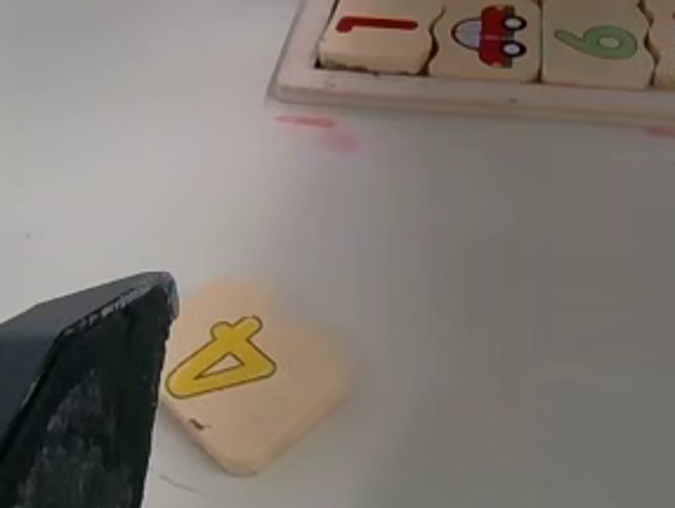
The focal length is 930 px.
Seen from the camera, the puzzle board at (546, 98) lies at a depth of 9.0 inches.
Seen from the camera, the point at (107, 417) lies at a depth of 3.3 inches.
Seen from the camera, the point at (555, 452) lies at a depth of 6.5 inches.
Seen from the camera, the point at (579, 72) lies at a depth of 9.1 inches.
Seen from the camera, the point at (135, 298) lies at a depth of 3.6 inches.
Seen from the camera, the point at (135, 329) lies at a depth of 3.6 inches.
